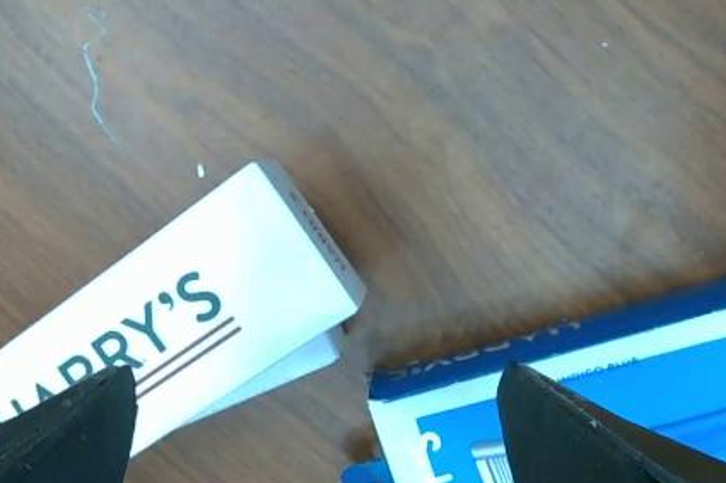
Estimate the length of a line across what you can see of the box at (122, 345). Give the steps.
Physical size ≈ 5.4 cm
Edge pixels: (82, 290), (180, 423)
Size in the image = √((180 − 82)² + (423 − 290)²) = 165 px
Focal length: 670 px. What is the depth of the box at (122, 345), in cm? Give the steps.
Distance = focal length × physical size / size in the image = 670 × 5.4 / 165 = 21.9 cm
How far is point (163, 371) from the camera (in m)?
0.22
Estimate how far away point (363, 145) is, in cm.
26.3
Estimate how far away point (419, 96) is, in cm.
25.6
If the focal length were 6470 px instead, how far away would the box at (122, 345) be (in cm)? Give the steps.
Distance = focal length × physical size / size in the image = 6470 × 5.4 / 165 = 211.7 cm
